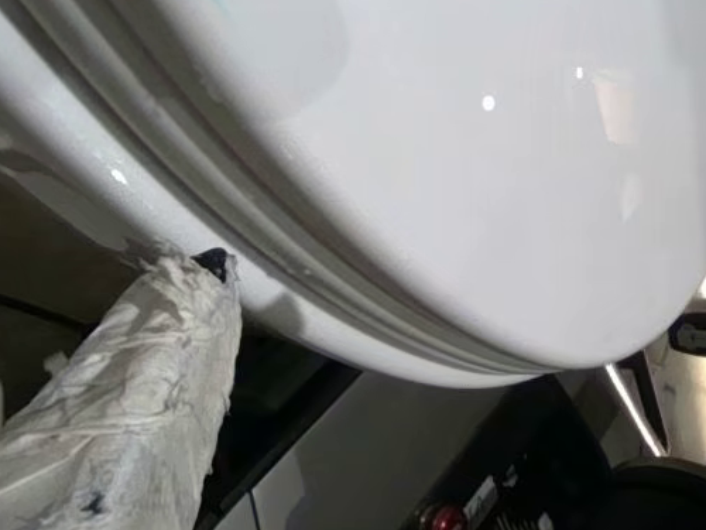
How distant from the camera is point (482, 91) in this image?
0.20 m

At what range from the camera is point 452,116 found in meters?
0.19

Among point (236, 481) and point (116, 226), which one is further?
point (236, 481)

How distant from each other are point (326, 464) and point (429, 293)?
0.26 m

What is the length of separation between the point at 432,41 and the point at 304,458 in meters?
0.28

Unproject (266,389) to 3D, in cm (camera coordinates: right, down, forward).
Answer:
(-4.3, 6.2, 46.6)

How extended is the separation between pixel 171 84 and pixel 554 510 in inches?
20.43

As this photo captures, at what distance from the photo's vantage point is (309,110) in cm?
16.5

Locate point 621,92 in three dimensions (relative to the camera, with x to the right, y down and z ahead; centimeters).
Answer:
(7.3, -4.8, 24.7)

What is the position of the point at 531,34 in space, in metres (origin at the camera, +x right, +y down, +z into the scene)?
(0.041, -0.054, 0.214)

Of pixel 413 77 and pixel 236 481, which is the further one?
pixel 236 481

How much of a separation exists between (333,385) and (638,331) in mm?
214

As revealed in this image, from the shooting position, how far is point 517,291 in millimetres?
215

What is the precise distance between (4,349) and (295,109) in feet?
1.59

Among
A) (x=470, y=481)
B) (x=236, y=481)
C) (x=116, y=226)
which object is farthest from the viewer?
(x=470, y=481)

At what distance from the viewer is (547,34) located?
21.9 cm

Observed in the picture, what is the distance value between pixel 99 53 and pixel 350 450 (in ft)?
1.07

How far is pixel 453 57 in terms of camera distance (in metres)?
0.19

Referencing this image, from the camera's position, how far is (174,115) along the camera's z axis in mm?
161

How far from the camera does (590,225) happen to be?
240mm

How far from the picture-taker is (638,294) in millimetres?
264

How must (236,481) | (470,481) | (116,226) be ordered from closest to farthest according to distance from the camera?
(116,226) < (236,481) < (470,481)
